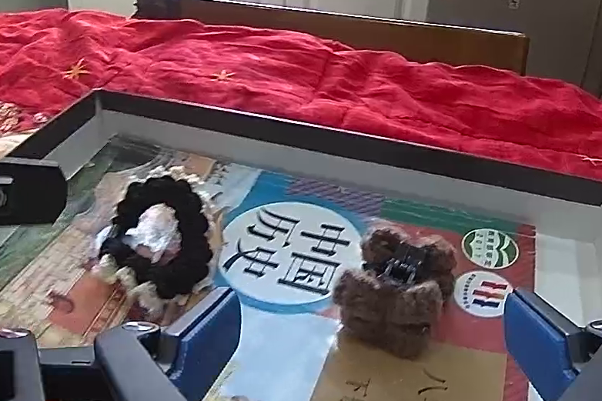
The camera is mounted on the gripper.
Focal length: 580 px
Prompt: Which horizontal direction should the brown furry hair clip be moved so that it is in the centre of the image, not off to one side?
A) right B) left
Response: B

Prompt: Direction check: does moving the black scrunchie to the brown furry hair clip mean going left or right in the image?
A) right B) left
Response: A

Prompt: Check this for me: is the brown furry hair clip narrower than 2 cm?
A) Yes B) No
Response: B

